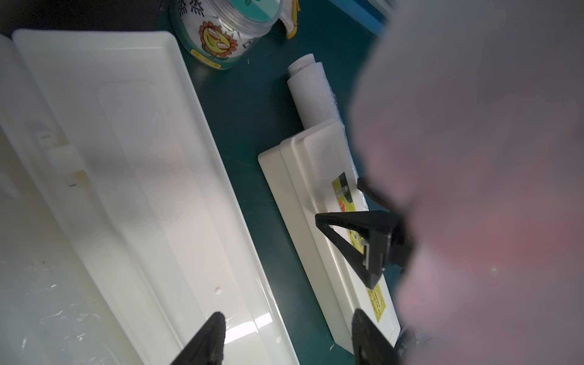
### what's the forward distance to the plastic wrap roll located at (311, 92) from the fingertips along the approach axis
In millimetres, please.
238 mm forward.

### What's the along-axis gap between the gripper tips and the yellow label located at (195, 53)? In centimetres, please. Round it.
19 cm or so.

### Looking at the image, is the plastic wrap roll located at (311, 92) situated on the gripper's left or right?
right

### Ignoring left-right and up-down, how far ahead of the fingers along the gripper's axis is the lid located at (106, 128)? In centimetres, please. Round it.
Looks like 9 cm.

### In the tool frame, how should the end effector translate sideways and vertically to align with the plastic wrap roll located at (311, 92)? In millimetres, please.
It's 30 mm to the right and 81 mm up in the gripper's frame.

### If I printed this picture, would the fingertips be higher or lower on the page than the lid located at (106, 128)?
The fingertips are lower in the picture.

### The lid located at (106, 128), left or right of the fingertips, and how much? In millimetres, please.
Best guess: 131 mm to the left.

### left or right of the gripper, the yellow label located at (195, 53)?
Left!

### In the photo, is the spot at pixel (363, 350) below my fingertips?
Yes.

